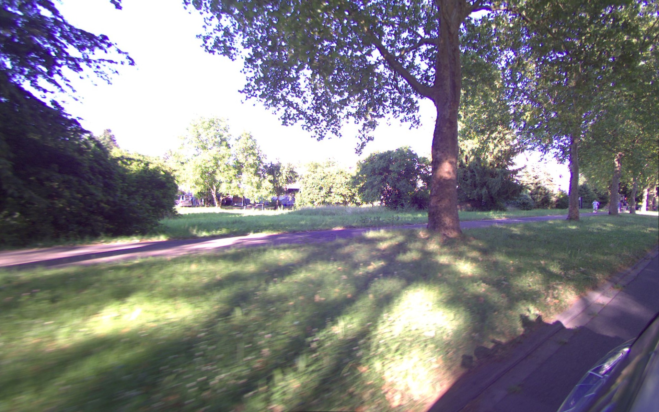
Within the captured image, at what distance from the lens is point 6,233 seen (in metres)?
8.62

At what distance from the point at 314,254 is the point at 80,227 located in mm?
8571

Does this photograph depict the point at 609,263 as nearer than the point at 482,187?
Yes

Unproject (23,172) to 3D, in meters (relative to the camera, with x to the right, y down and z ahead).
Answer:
(-8.16, -0.77, 9.21)

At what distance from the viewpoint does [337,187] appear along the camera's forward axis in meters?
51.0

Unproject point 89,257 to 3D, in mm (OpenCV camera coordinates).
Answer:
(-4632, 1046, 6697)

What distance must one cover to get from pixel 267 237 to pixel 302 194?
39.7m

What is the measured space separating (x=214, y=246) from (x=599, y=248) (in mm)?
10339

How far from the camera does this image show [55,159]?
10404 mm

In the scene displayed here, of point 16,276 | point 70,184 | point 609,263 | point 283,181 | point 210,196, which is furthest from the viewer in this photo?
point 210,196

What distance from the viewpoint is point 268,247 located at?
25.8 feet

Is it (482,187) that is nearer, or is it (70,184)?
(70,184)

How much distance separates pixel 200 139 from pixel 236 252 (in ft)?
141

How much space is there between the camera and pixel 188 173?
145 ft

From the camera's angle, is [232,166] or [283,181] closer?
[232,166]

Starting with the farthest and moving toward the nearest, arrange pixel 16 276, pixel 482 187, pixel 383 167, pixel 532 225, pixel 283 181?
1. pixel 283 181
2. pixel 482 187
3. pixel 383 167
4. pixel 532 225
5. pixel 16 276

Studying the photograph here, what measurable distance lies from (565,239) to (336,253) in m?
8.41

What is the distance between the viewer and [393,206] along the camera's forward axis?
119 feet

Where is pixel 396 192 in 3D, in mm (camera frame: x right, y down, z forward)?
(7599, -979, 36331)

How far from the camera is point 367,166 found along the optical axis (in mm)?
36093

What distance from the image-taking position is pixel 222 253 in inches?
270

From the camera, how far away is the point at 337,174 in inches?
2022

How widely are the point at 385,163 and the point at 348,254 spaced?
29.1 metres
